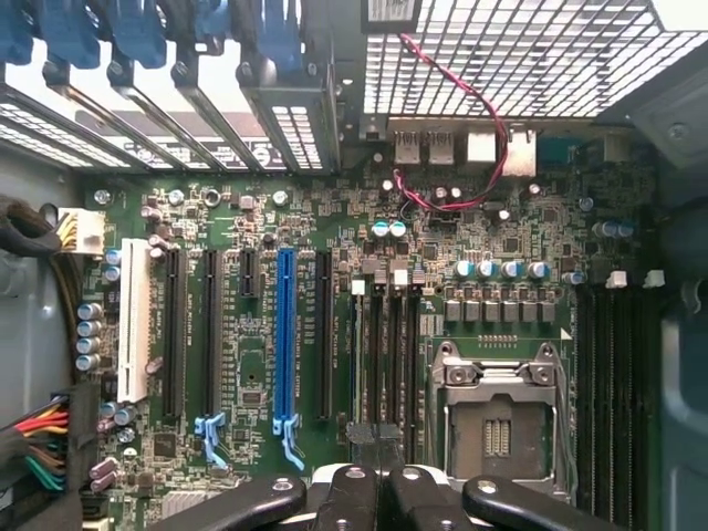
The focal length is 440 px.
(1) From the camera, how far is the point at [437, 376]? In cm, please. Digits only.
Solution: 23.8
(2) The square metal-framed processor socket at [495, 415] is how far from the camera? In cm, please. Digits only.
Solution: 23.7
(3) the point at [110, 238] or the point at [531, 27] nearer to camera
Solution: point at [531, 27]
